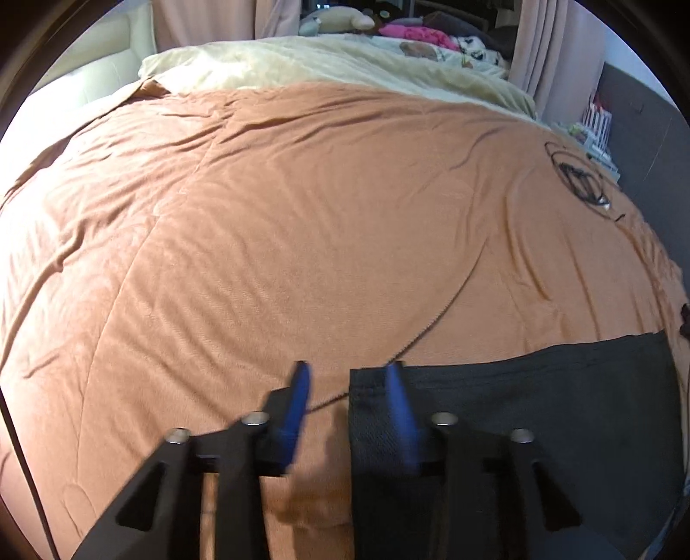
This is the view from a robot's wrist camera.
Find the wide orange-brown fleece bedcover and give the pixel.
column 280, row 207
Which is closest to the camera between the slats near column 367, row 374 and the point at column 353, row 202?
I can't tell, because I don't see any slats.
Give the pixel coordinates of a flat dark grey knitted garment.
column 539, row 388
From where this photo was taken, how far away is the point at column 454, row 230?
It's roughly 10.4 inches from the lens.
